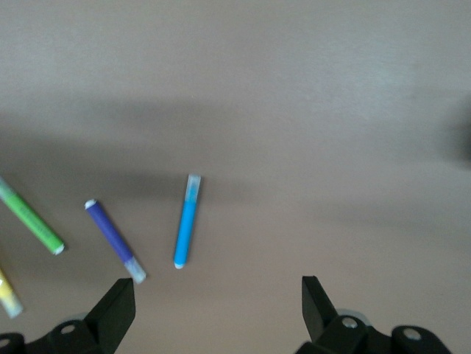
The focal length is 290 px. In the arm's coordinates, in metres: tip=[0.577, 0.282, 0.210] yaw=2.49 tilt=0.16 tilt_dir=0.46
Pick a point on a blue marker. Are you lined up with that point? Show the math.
Blue marker: pixel (184, 240)
Going straight down, the gripper lands at: (238, 182)
Error right in the image ≈ -0.072 m
Error up in the image ≈ -0.077 m
Image right, in the arm's axes = (cos(yaw), sin(yaw)) = (cos(2.49), sin(2.49)) = (-0.795, 0.606)
Image up, in the arm's axes = (-sin(yaw), cos(yaw)) = (-0.606, -0.795)
Move = error right · image right + error up · image up = -0.072 · (-0.795, 0.606) + (-0.077) · (-0.606, -0.795) = (0.104, 0.018) m
Goal = tip + move = (0.577, 0.282) + (0.104, 0.018) = (0.681, 0.300) m
Distance to move = √(0.104² + 0.018²) = 0.106 m
Lined up (within 0.02 m)? 0.106 ≥ 0.02, so no
